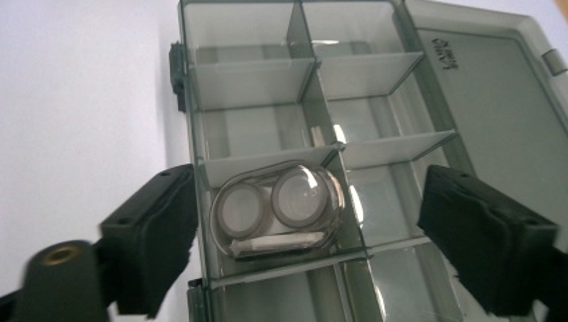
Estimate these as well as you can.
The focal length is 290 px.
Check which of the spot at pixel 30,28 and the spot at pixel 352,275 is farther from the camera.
That would be the spot at pixel 30,28.
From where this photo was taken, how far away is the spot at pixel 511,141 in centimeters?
Maybe 19.6 centimeters.
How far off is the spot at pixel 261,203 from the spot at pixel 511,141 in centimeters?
The distance is about 17.9 centimeters.
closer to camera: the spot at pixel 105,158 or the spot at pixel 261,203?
The spot at pixel 261,203, by the look of it.
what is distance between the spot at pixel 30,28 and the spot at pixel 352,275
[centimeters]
It comes to 23.5 centimeters.
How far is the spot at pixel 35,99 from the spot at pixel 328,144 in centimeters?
approx 16.5 centimeters
